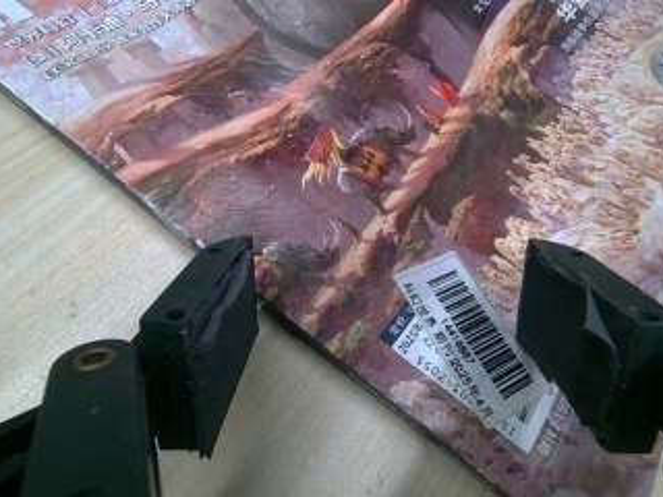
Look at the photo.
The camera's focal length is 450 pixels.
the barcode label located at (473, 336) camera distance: 0.109 m
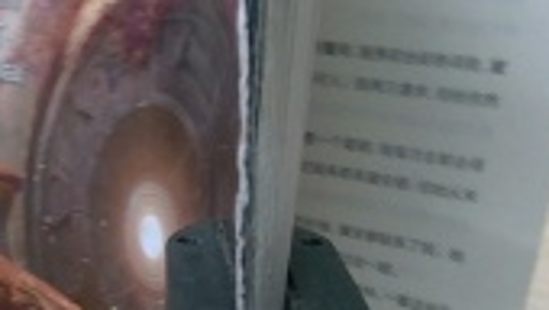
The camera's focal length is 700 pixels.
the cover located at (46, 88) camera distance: 0.163 m
